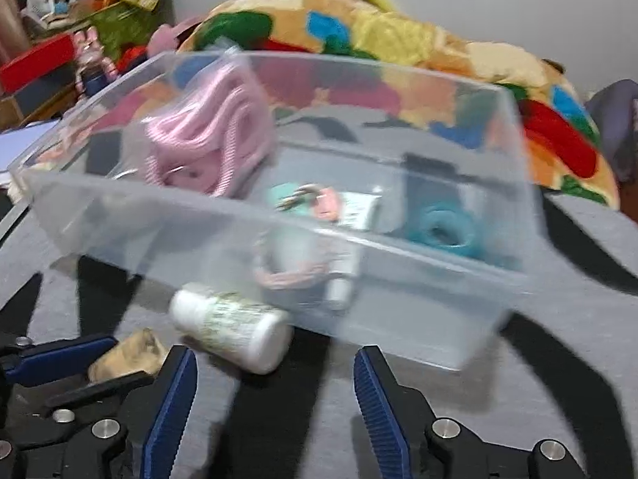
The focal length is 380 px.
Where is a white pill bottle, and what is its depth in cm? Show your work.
Location: (231, 324)
Endpoints: (169, 306), (287, 349)
Span in the image = √((287 − 169)² + (349 − 306)²) = 126 px
Actual span ≈ 5.5 cm
Distance = focal length × actual span ÷ span in the image = 380 × 5.5 ÷ 126 = 16.6 cm
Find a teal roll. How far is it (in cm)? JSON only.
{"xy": [440, 227], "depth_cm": 19.4}
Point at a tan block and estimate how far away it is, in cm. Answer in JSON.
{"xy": [126, 355], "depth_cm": 16.6}
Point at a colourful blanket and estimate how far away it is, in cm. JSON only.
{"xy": [402, 34], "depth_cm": 65.6}
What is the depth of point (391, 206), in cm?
22.5
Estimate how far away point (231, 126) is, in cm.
22.6
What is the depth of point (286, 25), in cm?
63.0
